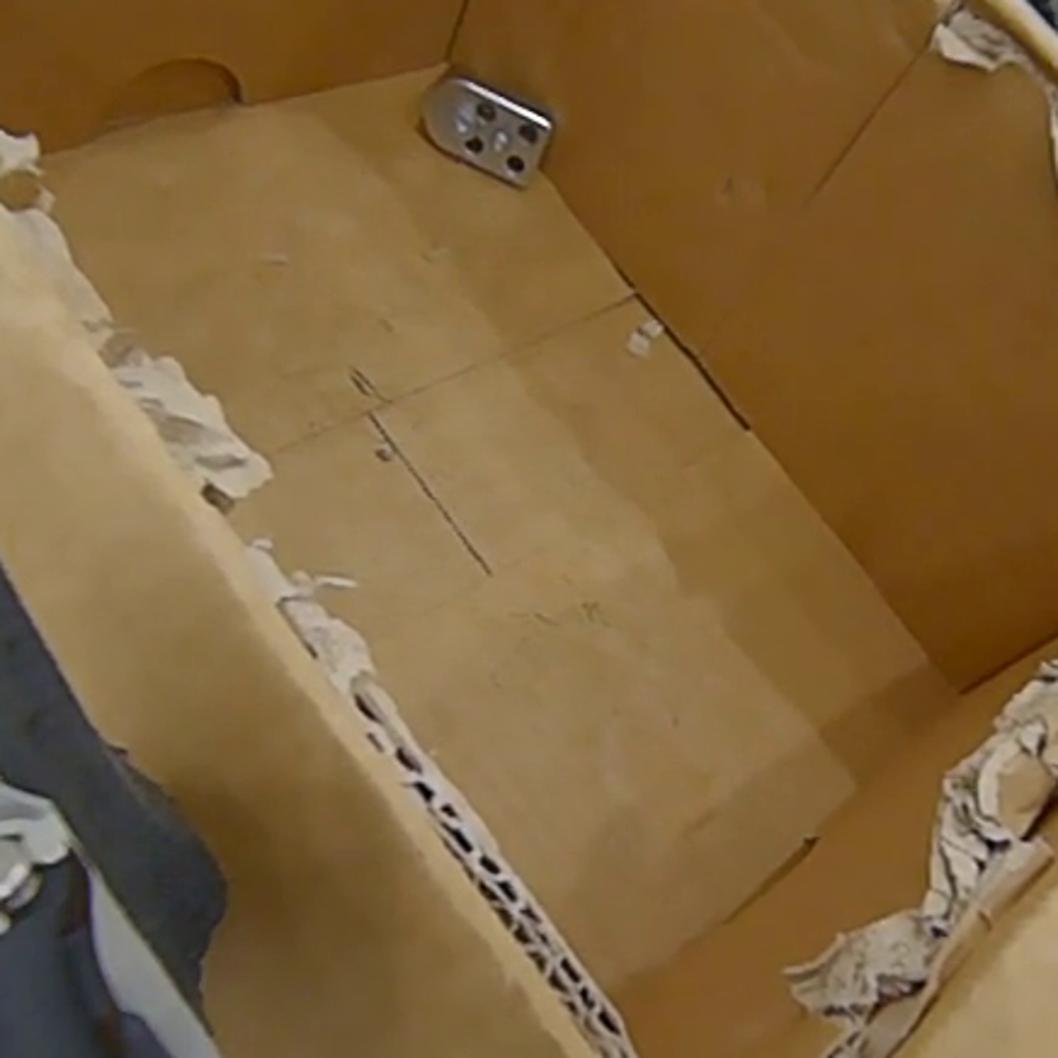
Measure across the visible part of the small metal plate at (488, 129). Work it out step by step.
Actual size ≈ 4.6 cm
Opposite edges: (423, 100), (541, 156)
Size in the image = sqrt((541 - 423)^2 + (156 - 100)^2) = 131 px
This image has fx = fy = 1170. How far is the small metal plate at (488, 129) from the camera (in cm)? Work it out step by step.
Depth = focal length * actual size / size in the image = 1170 * 4.6 / 131 = 41.1 cm
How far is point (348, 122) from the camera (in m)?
0.395
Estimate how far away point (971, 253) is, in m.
0.334
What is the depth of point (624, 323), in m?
0.402
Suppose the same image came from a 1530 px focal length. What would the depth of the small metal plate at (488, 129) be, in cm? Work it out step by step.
Depth = focal length * actual size / size in the image = 1530 * 4.6 / 131 = 53.7 cm
